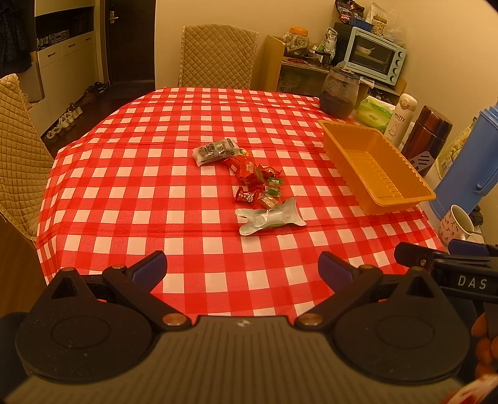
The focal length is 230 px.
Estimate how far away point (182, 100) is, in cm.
65.7
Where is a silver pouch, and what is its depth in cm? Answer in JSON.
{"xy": [270, 217], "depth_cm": 34.5}
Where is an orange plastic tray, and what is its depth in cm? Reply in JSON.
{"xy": [401, 174], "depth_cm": 47.1}
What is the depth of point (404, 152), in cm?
58.1
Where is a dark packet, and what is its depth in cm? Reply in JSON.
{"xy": [214, 151], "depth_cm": 43.7}
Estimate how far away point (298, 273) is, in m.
0.306
